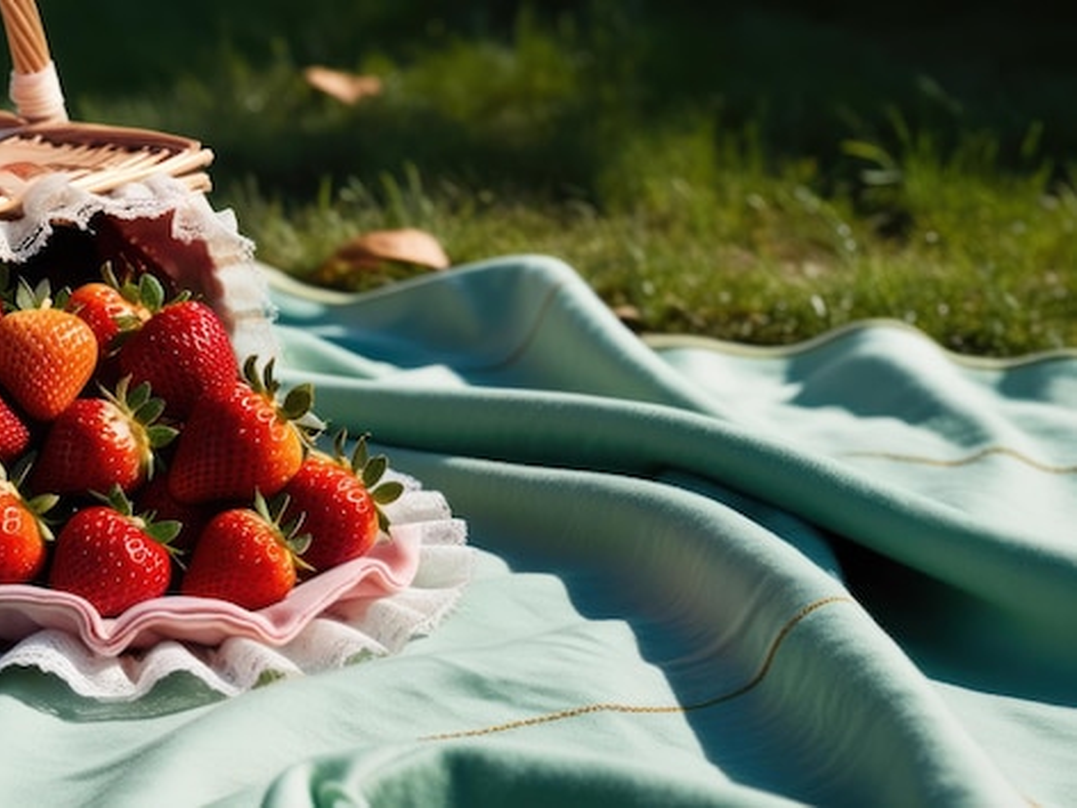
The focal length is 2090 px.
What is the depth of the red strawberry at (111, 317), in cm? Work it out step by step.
Edge pixels: (92, 329), (155, 276)
Real size ≈ 2.4 cm
Size in the image = √((155 − 92)² + (329 − 276)²) = 82 px
Depth = focal length × real size / size in the image = 2090 × 2.4 / 82 = 61.2 cm
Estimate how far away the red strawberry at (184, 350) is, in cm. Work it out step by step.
Edge pixels: (131, 383), (221, 320)
Real size ≈ 3.1 cm
Size in the image = √((221 − 131)² + (383 − 320)²) = 110 px
Depth = focal length × real size / size in the image = 2090 × 3.1 / 110 = 58.9 cm
